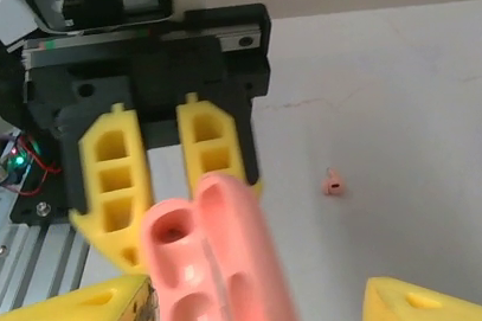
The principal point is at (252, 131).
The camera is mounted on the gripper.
> From the spot where the gripper fingertips meet, where is the pink earbud? I want three numbers in cm, along the camera axes x right, y down, z forward.
7.3, 1.5, 34.1
